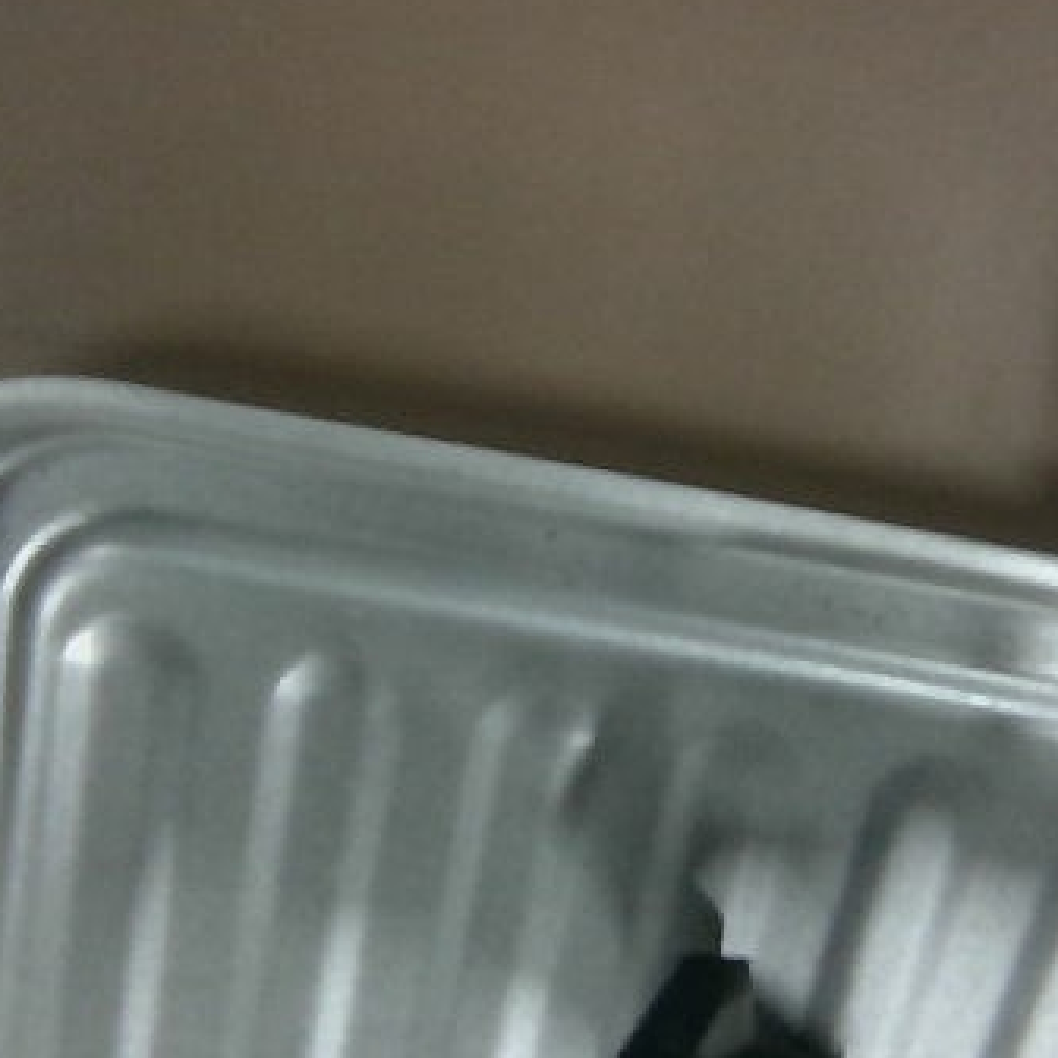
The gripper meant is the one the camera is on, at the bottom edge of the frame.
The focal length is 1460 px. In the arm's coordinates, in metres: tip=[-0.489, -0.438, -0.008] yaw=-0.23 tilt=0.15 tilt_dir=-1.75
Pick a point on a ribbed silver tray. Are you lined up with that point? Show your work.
Ribbed silver tray: pixel (228, 763)
Where the gripper would land: (696, 1037)
Error right in the picture ≈ -0.047 m
Error up in the picture ≈ 0.037 m
Picture right, in the arm's axes = (cos(yaw), sin(yaw)) = (cos(-0.23), sin(-0.23)) = (0.974, -0.228)
Picture up, in the arm's axes = (-sin(yaw), cos(yaw)) = (0.228, 0.974)
Move = error right · picture right + error up · picture up = -0.047 · (0.974, -0.228) + 0.037 · (0.228, 0.974) = (-0.037, 0.047) m
New position = tip + move = (-0.489, -0.438) + (-0.037, 0.047) = (-0.526, -0.391) m
Length of the move = √((-0.037)² + 0.047²) = 0.060 m
Lined up (within 0.02 m)? 0.060 ≥ 0.02, so no
